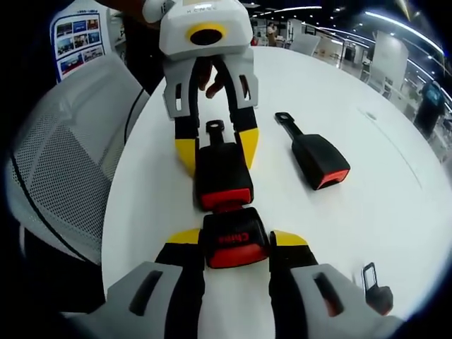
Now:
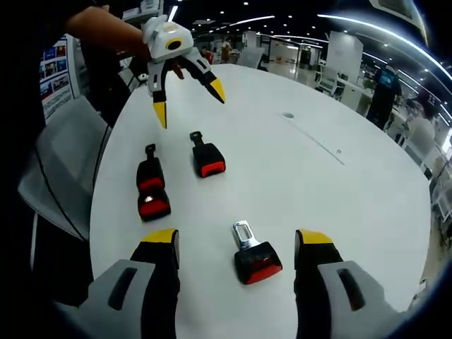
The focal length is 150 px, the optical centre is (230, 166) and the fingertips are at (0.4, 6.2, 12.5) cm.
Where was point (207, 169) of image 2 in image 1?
[329, 179]
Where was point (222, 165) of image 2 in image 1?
[344, 175]
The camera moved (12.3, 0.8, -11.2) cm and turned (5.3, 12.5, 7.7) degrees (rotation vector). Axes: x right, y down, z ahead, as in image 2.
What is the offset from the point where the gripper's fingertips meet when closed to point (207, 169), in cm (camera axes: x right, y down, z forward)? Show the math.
In image 1: (329, 179)
Lens distortion: too large to triangulate
Depth ≈ 27.5 cm
Right of the camera ≈ -4.2 cm
Down from the camera ≈ 0.7 cm
From the fingertips = (right, down, depth) - fingertips = (-4.2, 0.7, 27.5) - (0.4, 6.2, 12.5) = (-4.6, -5.5, 15.0) cm
Would closing now pinch that exact spot? no
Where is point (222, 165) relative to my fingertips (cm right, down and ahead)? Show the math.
In image 1: (344, 175)
Lens distortion: too large to triangulate
Depth ≈ 28.2 cm
Right of the camera = (x - centre x) * depth / focal length = (222 - 230) * 28.2 / 150 = -1.5 cm
Down from the camera = (y - centre y) * depth / focal length = (165 - 166) * 28.2 / 150 = -0.2 cm
From the fingertips = (right, down, depth) - fingertips = (-1.5, -0.2, 28.2) - (0.4, 6.2, 12.5) = (-1.9, -6.4, 15.7) cm
Would closing now pinch that exact spot? no
